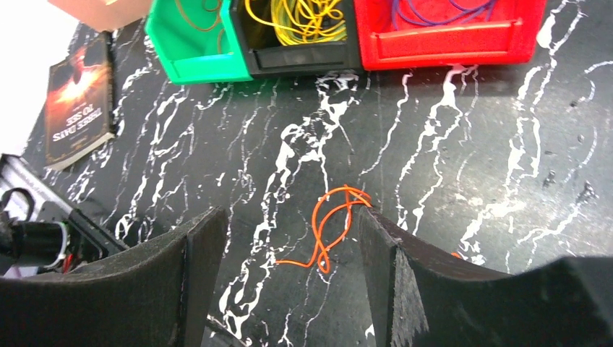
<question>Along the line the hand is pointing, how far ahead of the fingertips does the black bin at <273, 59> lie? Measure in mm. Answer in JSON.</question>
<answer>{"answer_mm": 199}</answer>
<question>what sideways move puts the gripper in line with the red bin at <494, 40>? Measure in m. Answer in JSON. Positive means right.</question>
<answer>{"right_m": 0.139}</answer>
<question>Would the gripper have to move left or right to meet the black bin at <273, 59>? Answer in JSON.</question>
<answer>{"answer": "left"}</answer>
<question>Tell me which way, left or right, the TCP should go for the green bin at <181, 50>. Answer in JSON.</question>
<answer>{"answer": "left"}</answer>
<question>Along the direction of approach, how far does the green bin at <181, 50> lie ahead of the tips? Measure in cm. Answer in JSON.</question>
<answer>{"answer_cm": 27.8}</answer>
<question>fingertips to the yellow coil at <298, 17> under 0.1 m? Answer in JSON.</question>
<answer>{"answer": false}</answer>
